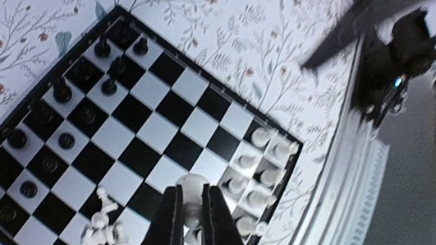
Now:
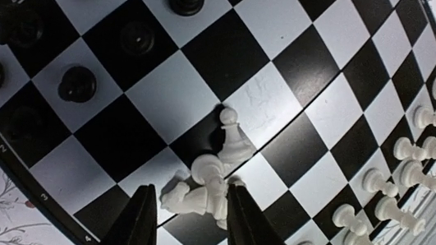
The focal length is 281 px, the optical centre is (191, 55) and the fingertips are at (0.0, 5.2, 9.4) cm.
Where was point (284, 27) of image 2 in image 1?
[119, 142]
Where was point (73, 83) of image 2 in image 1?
[25, 190]
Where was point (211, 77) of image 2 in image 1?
[89, 174]
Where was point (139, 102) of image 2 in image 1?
[58, 193]
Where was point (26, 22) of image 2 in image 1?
out of view
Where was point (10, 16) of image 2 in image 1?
out of view
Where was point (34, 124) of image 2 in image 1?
[12, 213]
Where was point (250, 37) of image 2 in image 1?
[101, 152]
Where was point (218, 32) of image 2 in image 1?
[85, 153]
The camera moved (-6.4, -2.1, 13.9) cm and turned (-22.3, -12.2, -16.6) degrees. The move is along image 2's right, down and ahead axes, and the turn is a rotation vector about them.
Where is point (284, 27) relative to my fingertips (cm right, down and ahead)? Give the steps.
Match in image 1: (119, 142)
Lens distortion: too large to triangulate
Estimated depth ≈ 13.3 cm
Right of the camera ≈ 4.6 cm
Down from the camera ≈ -1.4 cm
Offset = (right, down, depth) − fingertips = (4.6, -1.4, 13.3) − (0.0, 5.2, 9.4) = (4.6, -6.6, 3.9) cm
Would closing now pinch that exact spot? no
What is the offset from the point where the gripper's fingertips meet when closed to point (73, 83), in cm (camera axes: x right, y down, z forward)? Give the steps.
Match in image 1: (25, 190)
Lens distortion: too large to triangulate
Estimated depth ≈ 9.9 cm
Right of the camera ≈ -4.4 cm
Down from the camera ≈ 1.1 cm
Offset = (right, down, depth) − fingertips = (-4.4, 1.1, 9.9) − (0.0, 5.2, 9.4) = (-4.4, -4.1, 0.5) cm
Would closing now pinch that exact spot? no
